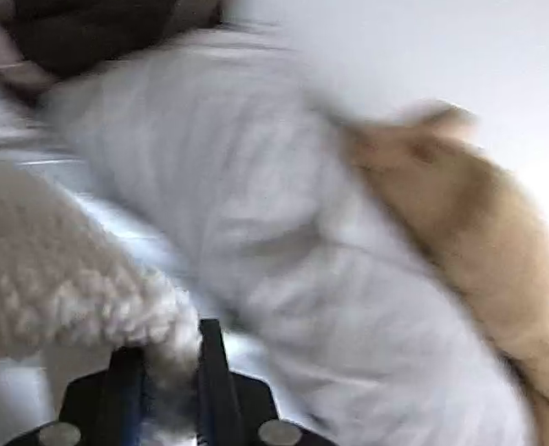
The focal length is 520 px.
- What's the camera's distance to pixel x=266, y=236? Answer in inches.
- 23 inches
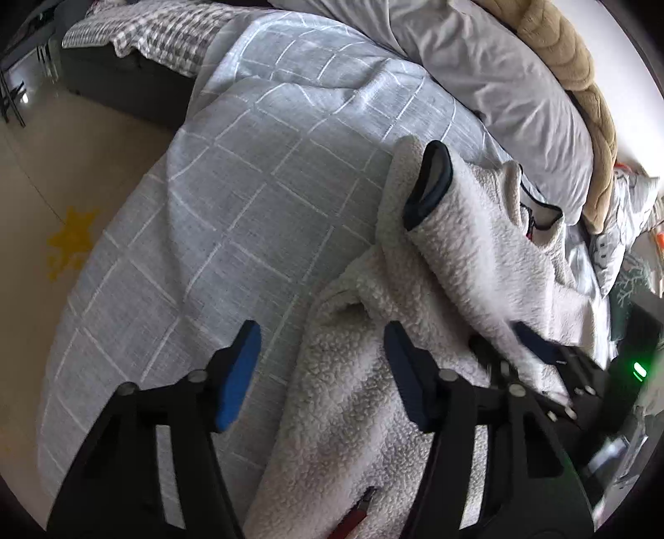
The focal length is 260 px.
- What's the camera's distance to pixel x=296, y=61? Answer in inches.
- 11 inches
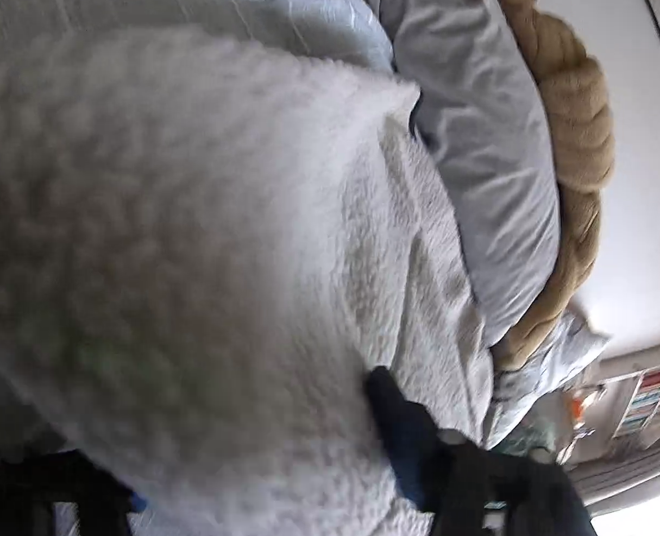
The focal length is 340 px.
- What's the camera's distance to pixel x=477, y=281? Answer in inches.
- 17 inches
